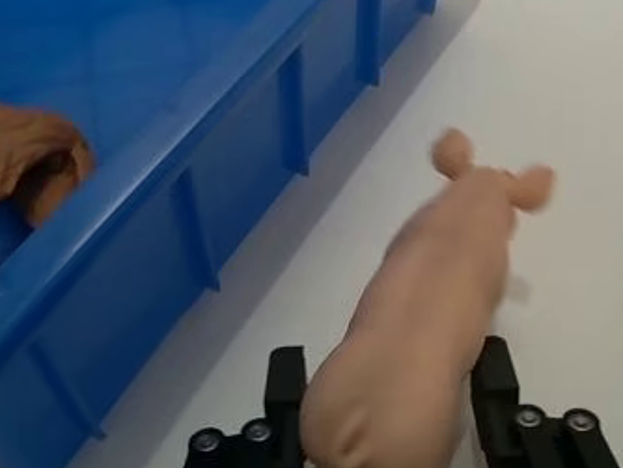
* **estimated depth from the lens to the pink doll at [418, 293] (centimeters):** 16.3
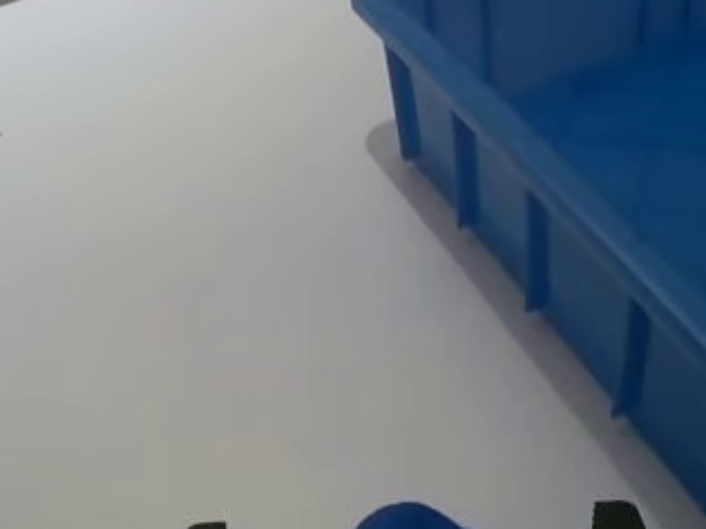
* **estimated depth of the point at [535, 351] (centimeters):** 26.7
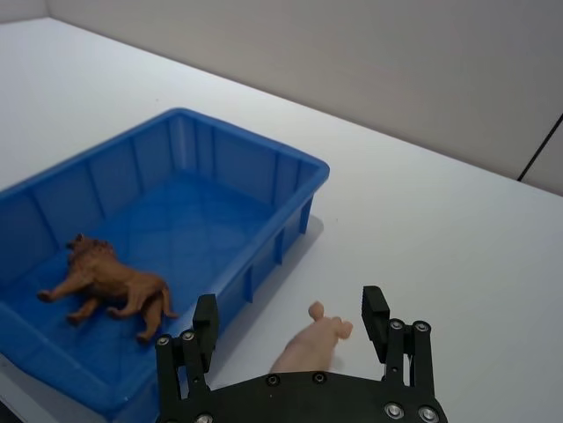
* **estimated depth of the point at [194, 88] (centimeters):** 57.1
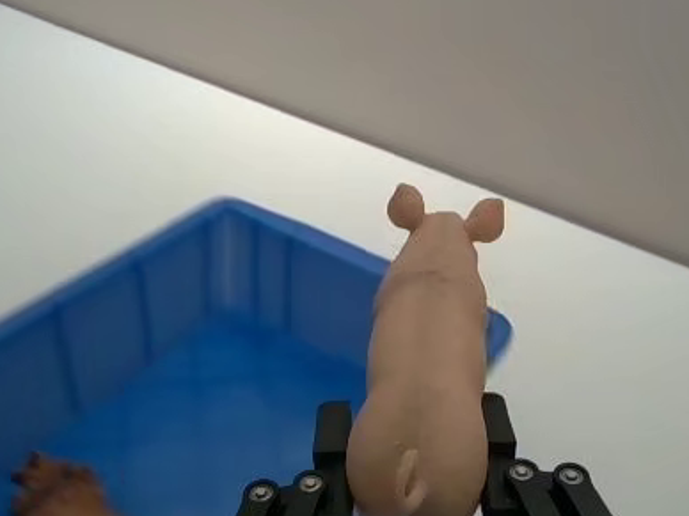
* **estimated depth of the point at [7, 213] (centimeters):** 48.8
